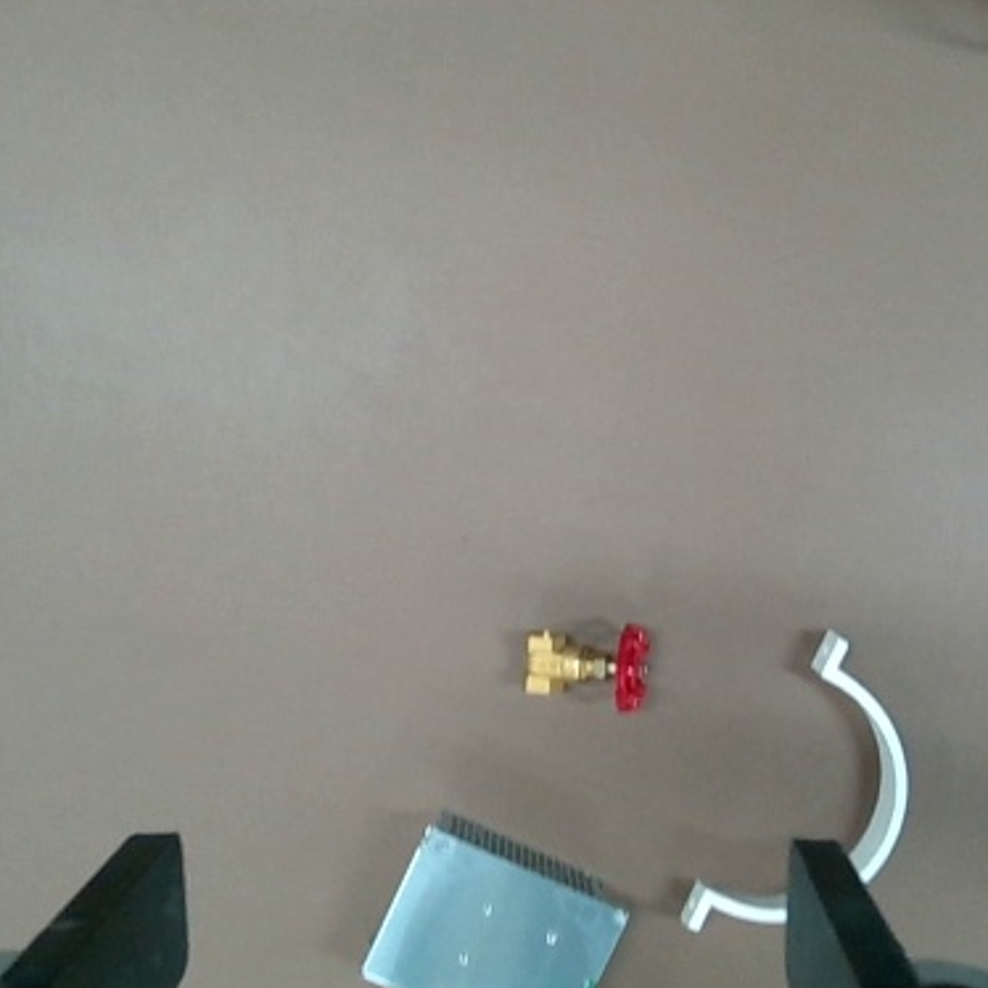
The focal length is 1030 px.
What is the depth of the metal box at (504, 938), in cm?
60.8
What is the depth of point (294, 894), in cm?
63.2
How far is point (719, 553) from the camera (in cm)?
63.1
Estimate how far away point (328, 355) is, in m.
0.618
